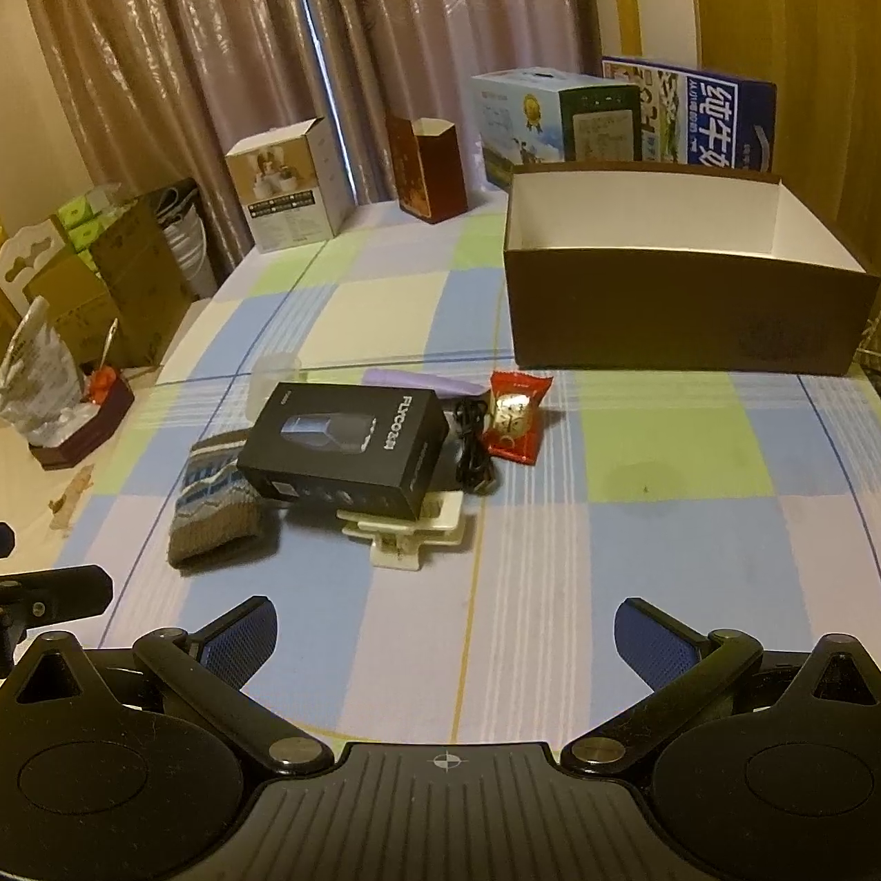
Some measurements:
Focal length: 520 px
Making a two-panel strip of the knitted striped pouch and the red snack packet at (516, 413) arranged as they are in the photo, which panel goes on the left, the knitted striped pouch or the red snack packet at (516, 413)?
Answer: the knitted striped pouch
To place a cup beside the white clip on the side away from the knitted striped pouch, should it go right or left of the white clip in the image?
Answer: right
